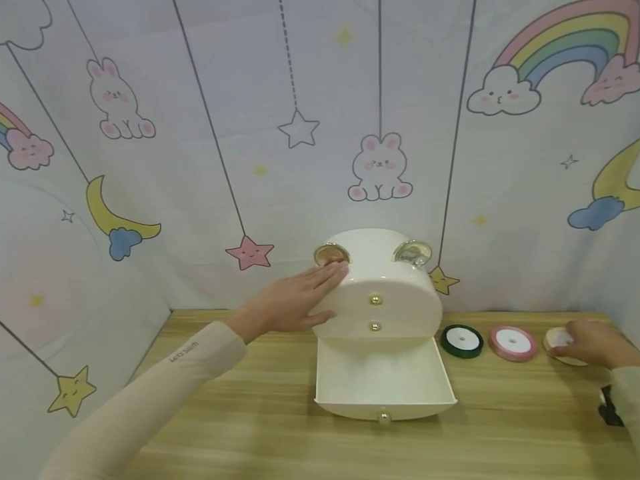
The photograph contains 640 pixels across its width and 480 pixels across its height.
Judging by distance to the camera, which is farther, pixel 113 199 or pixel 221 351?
pixel 113 199

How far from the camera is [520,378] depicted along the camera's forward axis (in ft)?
2.056

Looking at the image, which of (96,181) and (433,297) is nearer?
(433,297)

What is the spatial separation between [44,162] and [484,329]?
88.7 centimetres

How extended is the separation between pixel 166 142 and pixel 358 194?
36.2cm

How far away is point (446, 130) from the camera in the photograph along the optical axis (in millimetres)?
532

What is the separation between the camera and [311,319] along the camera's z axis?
0.503 meters

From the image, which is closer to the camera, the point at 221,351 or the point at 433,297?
the point at 221,351

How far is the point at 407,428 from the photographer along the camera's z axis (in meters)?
0.551

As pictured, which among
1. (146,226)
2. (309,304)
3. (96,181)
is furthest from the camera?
(146,226)

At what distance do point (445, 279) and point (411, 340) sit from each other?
0.623ft

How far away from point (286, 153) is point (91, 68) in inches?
13.40

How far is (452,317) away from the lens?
28.66 inches

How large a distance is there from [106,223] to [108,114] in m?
0.235

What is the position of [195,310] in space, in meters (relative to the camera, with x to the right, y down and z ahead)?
(-0.325, 0.204, 0.835)

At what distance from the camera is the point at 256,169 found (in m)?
0.586

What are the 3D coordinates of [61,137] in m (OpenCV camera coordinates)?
(-0.466, -0.204, 0.560)

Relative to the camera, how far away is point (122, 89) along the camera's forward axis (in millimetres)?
510

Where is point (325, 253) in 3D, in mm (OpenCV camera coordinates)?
(8, 27, 603)

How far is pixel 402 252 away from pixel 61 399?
24.52 inches

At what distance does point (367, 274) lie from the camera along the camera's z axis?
640mm

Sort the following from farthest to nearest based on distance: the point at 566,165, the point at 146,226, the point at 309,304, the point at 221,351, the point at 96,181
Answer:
the point at 146,226 → the point at 96,181 → the point at 566,165 → the point at 309,304 → the point at 221,351

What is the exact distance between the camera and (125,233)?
686mm
